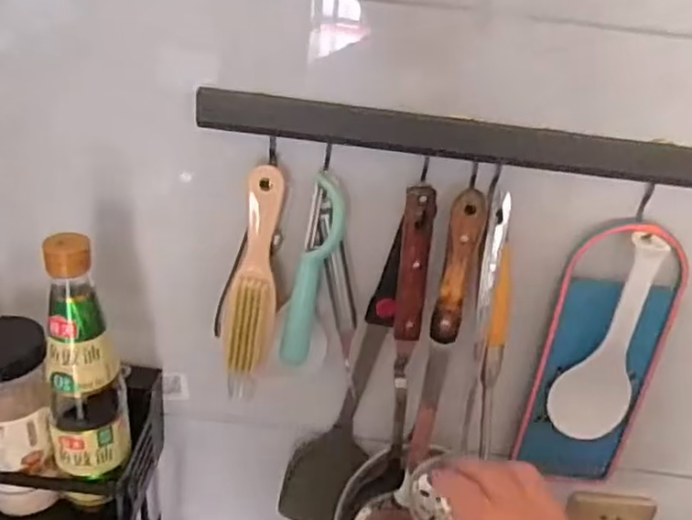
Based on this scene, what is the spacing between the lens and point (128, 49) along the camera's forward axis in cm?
52.5

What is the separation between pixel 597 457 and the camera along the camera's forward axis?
2.038ft

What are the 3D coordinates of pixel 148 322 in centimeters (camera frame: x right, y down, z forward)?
(-17.9, 5.7, 60.3)

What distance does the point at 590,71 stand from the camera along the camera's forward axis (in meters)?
0.498

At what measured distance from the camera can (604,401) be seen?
0.579m

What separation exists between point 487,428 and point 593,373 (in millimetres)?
102

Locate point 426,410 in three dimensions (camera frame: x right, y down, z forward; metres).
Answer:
(0.070, 0.132, 0.579)

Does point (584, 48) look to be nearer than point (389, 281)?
Yes

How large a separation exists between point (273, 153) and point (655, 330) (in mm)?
353

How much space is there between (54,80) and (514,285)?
16.03 inches

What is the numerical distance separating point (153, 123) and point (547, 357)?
0.390 metres

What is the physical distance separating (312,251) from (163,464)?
316 mm

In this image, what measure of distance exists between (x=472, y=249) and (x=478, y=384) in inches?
4.70

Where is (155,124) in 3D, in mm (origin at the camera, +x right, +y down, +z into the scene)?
(-157, -112, 545)

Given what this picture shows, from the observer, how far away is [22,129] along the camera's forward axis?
0.533 m

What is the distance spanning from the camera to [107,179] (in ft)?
1.795

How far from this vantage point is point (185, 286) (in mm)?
612

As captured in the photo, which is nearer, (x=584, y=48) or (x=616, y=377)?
(x=584, y=48)

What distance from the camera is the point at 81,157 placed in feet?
1.776

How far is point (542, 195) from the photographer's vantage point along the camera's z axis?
525 mm
